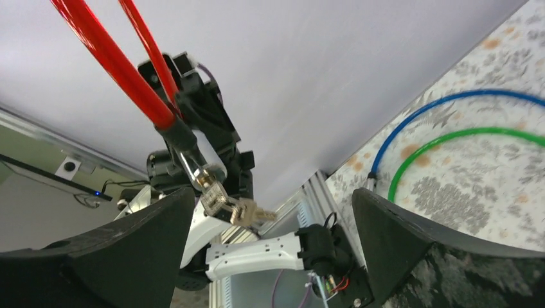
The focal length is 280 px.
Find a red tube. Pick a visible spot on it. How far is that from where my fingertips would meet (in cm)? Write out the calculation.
Where the fingertips would meet: pixel (273, 191), depth ≈ 14.9 cm
Red tube: pixel (97, 44), depth ≈ 13.3 cm
Forward = object depth − fingertip depth = 13.3 − 14.9 = -1.6 cm
Right of the fingertips ≈ -8.5 cm
Down from the fingertips ≈ -7.3 cm
Total distance = √(forward² + right² + down²) = √((-1.6)² + (-8.5)² + (-7.3)²) = 11.3 cm
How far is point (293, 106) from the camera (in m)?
0.719
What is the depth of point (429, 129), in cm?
63.7
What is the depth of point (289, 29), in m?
0.606
